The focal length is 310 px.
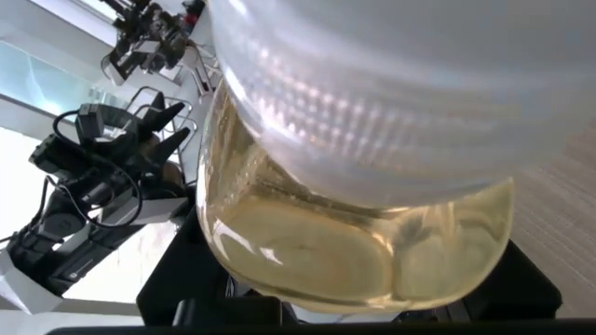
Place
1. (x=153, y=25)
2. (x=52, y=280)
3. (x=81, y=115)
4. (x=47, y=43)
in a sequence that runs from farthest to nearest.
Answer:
(x=47, y=43) > (x=153, y=25) > (x=52, y=280) > (x=81, y=115)

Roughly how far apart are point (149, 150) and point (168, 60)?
5.507 feet

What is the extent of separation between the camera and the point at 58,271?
544 mm

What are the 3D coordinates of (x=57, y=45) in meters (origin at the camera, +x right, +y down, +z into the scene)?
(-2.307, -1.170, 2.887)

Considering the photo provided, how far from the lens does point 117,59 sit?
167.6 cm

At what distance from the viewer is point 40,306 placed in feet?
1.782

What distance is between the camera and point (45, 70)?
304.3cm

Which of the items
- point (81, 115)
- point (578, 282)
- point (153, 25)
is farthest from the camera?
point (153, 25)

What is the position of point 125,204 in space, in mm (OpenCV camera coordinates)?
(-295, 64, 517)

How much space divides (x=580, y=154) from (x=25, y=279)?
2.775ft

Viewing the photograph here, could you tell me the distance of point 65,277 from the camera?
21.83 inches

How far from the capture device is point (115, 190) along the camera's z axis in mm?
508

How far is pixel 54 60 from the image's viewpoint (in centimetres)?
296.9

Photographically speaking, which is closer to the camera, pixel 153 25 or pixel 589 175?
pixel 589 175

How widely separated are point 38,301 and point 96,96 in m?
3.503

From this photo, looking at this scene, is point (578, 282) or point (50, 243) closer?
point (578, 282)

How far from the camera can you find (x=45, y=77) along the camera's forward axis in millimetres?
3071

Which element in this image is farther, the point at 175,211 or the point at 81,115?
the point at 175,211

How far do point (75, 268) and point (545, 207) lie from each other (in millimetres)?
742

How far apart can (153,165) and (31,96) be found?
3.600 metres

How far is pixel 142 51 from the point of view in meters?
1.785

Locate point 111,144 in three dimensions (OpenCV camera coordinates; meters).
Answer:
(-0.298, -0.035, 0.484)

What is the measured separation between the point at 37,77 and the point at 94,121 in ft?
11.716
